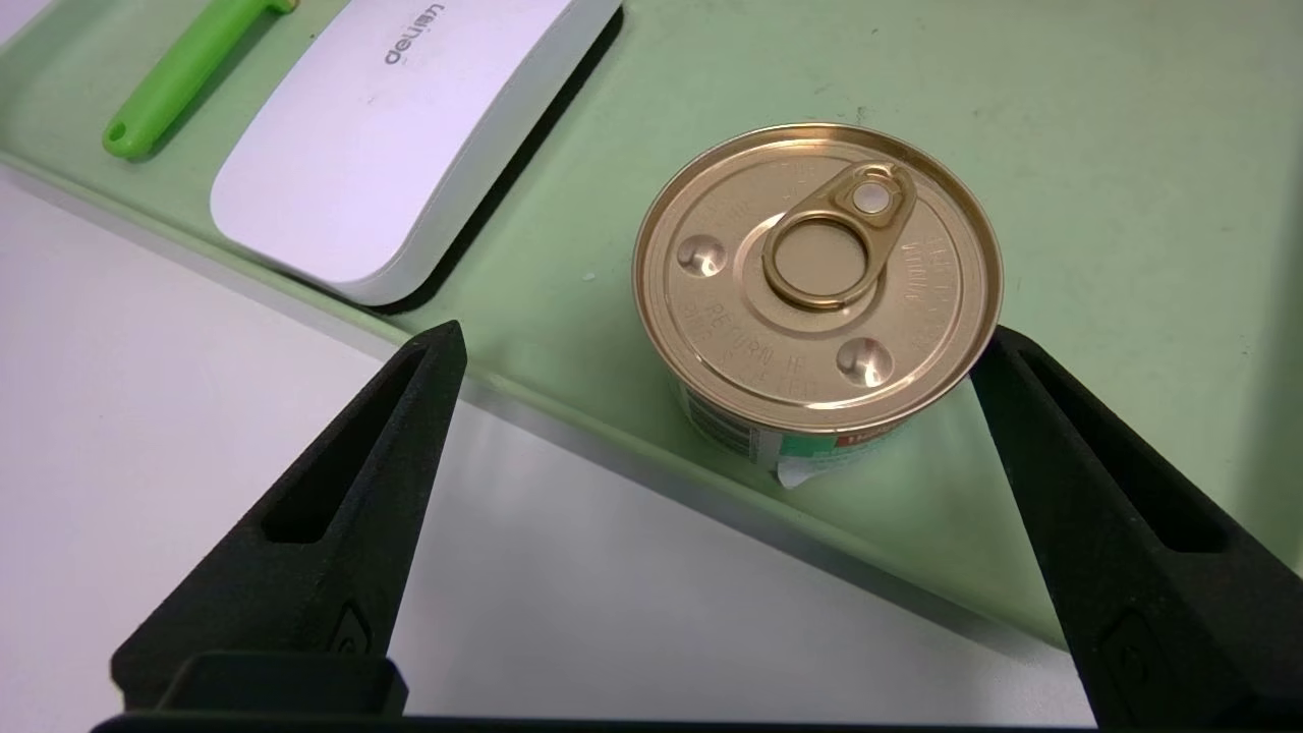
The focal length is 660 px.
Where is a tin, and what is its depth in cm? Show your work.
Location: (816, 280)
Opposite edges: (677, 380), (956, 177)
Apparent span = sqrt((956 - 677)**2 + (380 - 177)**2) = 345 px
Physical span ~ 6.2 cm
Depth = focal length * physical span / apparent span = 660 * 6.2 / 345 = 11.9 cm
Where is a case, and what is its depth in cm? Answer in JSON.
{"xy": [396, 132], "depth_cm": 15.4}
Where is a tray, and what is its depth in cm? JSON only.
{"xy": [1119, 154], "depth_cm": 16.5}
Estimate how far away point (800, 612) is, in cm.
13.2
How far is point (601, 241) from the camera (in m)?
0.172
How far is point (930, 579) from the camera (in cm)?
13.0
